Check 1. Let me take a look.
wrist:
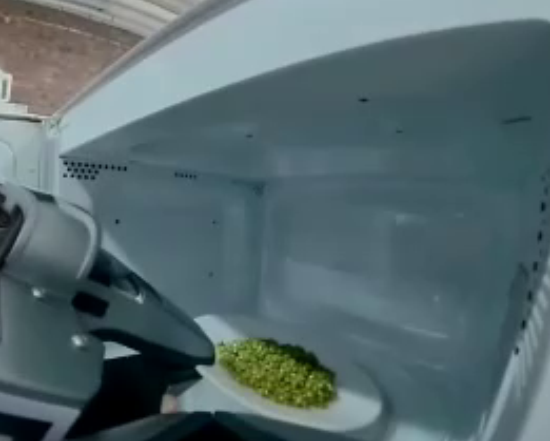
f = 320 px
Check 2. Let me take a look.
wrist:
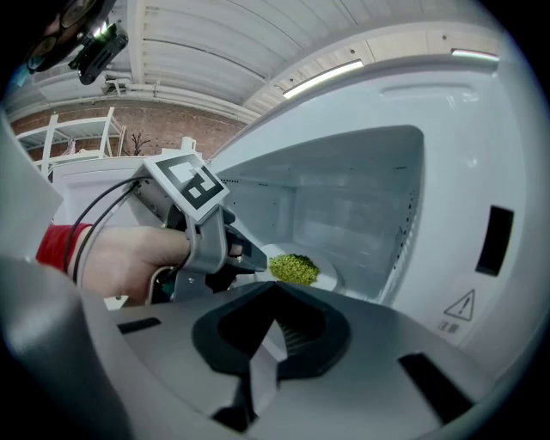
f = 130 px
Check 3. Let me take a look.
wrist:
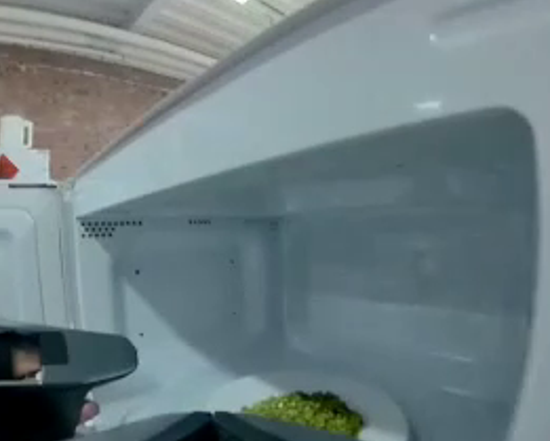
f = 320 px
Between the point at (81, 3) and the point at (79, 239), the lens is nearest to the point at (79, 239).
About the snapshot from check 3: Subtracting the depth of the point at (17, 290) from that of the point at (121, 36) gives 5.8 feet.
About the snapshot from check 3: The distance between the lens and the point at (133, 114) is 7.9 feet.
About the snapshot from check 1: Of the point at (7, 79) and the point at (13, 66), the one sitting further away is the point at (13, 66).
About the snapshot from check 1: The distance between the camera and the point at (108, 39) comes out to 7.1 feet.
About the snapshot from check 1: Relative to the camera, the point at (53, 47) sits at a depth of 6.0 feet.
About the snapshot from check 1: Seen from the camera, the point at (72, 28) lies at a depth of 6.3 feet.
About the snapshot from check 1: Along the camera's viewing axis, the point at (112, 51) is 7.2 feet out.
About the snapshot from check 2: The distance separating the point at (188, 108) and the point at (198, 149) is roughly 2.5 feet.
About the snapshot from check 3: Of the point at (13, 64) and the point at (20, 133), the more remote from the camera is the point at (13, 64).
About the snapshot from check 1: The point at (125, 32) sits 7.4 feet from the camera.
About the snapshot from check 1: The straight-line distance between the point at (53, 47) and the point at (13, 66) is 1.1 feet.
